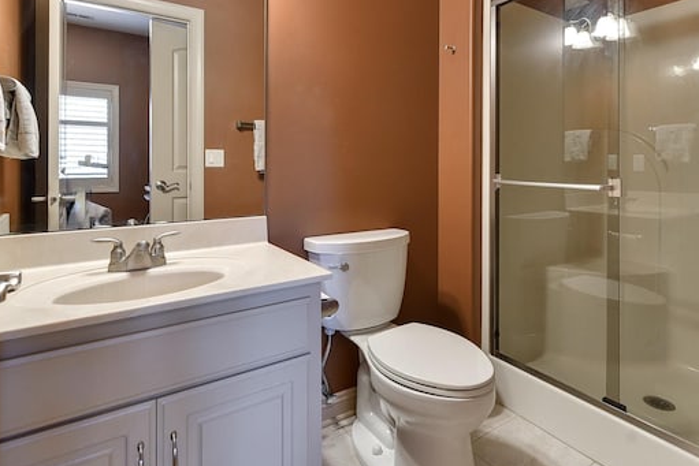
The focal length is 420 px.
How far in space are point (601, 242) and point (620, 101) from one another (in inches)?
25.2

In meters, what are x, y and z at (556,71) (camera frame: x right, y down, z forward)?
(0.99, -0.77, 1.93)

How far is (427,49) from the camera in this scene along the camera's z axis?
1962 mm

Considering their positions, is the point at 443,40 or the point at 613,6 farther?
the point at 443,40

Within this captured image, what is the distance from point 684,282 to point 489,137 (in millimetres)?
1106

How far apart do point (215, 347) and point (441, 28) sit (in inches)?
69.5

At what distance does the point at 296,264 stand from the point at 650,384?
5.49ft

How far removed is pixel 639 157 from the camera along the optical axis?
1794 millimetres

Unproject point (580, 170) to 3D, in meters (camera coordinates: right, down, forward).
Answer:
(1.05, -0.29, 1.84)

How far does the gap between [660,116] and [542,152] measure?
1.71 ft

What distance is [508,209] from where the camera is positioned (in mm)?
1947

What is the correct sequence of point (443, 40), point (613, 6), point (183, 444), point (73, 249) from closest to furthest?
1. point (183, 444)
2. point (73, 249)
3. point (613, 6)
4. point (443, 40)

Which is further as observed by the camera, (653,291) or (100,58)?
(653,291)

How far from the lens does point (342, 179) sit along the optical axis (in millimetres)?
1764

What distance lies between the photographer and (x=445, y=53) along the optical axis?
6.51 ft

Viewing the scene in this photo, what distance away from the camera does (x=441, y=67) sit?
2.01m

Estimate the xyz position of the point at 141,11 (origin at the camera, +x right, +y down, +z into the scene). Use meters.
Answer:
(-0.65, -0.70, 1.38)

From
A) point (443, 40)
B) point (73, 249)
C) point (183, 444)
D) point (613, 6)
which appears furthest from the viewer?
point (443, 40)

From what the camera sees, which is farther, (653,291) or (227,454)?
(653,291)

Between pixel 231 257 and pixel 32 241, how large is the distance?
0.53 meters

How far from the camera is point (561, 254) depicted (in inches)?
79.2

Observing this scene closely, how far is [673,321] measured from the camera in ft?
5.99

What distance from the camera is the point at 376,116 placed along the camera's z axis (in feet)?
6.03
